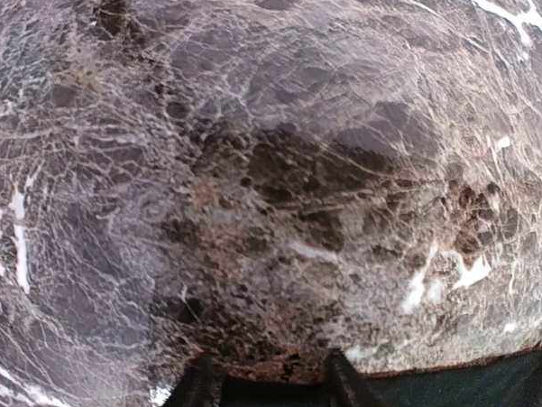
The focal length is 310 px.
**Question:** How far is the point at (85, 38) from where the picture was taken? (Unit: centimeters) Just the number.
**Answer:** 9.1

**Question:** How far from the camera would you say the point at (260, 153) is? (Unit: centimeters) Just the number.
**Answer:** 9.6

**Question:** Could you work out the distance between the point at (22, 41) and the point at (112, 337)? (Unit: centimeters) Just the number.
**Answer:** 12.7

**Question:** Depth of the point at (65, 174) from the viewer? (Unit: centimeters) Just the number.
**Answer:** 9.1

